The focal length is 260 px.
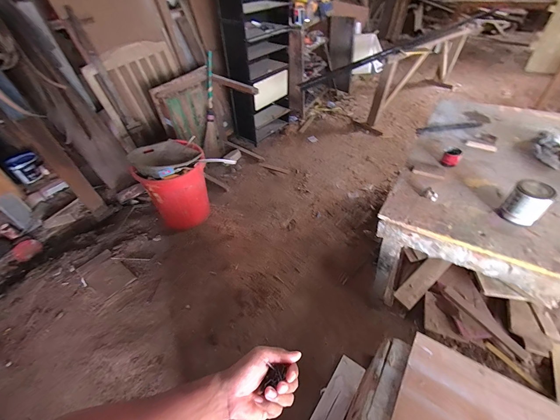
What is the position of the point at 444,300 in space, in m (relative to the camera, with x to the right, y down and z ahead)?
(0.858, 0.471, 1.376)

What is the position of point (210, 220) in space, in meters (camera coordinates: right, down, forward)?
(-0.552, 0.082, 2.091)

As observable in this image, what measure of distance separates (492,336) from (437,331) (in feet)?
0.75

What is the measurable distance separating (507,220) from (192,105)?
2.31 metres

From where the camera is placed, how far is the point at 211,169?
248.9 centimetres

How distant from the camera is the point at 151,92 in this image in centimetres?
200.7

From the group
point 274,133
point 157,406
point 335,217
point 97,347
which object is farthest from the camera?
point 274,133

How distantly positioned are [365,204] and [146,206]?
5.744 feet

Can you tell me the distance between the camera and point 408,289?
1395mm

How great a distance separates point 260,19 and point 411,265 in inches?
86.41

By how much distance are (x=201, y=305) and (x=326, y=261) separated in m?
0.85

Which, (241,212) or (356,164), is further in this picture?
(356,164)

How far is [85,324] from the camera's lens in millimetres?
1526

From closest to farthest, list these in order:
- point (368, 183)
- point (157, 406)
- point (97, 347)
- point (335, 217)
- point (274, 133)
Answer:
1. point (157, 406)
2. point (97, 347)
3. point (335, 217)
4. point (368, 183)
5. point (274, 133)

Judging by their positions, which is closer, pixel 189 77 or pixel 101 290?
pixel 101 290

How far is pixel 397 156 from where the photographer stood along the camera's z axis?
2.51 meters

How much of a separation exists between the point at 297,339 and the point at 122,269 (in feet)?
4.05

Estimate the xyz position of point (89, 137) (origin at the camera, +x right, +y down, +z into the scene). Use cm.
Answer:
(-149.8, -57.3, 207.3)

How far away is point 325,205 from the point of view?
7.059ft

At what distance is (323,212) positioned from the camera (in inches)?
82.80

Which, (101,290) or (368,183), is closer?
(101,290)

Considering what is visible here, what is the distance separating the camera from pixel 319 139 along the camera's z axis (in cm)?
278.1

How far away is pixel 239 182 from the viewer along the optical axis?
2.36 m
